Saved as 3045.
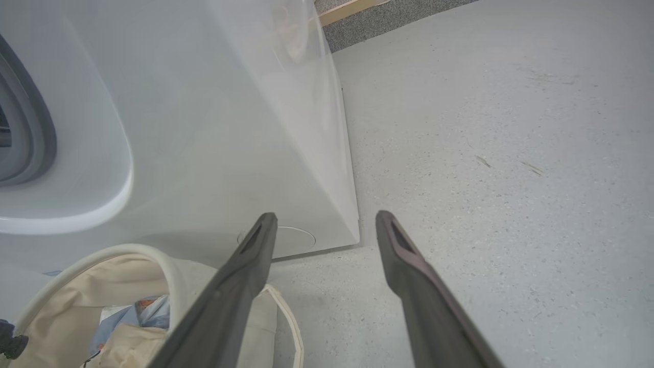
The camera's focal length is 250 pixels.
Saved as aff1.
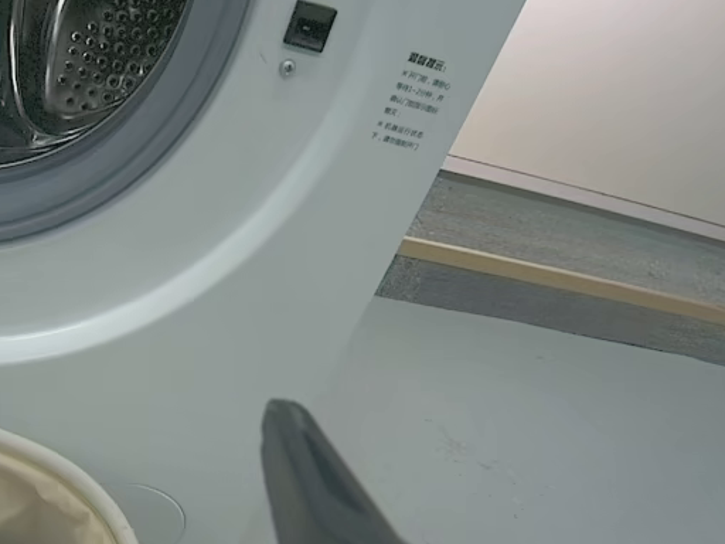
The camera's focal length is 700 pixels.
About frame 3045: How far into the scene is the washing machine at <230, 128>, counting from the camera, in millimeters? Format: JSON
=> {"value_mm": 192}
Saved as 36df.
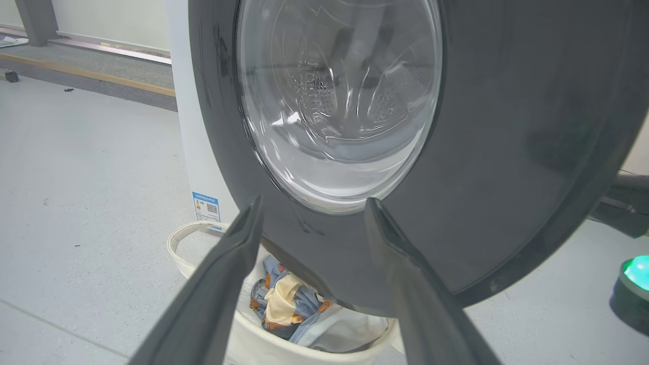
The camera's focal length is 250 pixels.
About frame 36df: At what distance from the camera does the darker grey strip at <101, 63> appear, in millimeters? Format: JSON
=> {"value_mm": 1188}
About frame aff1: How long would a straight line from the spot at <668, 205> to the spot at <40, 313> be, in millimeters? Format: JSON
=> {"value_mm": 1485}
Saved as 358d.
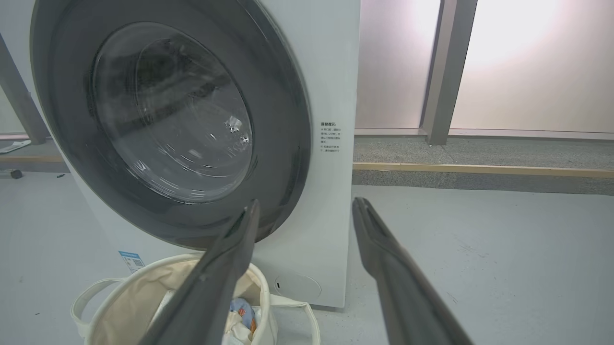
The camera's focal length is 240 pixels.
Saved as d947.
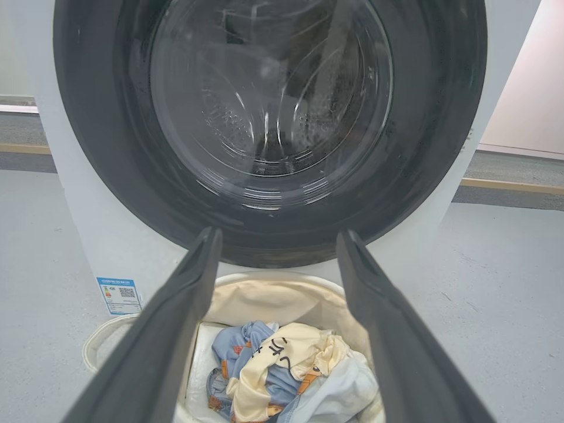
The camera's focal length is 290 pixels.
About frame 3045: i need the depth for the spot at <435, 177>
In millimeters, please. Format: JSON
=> {"value_mm": 422}
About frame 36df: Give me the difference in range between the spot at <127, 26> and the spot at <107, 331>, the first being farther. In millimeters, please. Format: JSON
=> {"value_mm": 766}
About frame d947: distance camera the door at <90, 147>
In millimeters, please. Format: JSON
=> {"value_mm": 355}
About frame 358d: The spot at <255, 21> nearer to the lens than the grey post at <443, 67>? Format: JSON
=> {"value": true}
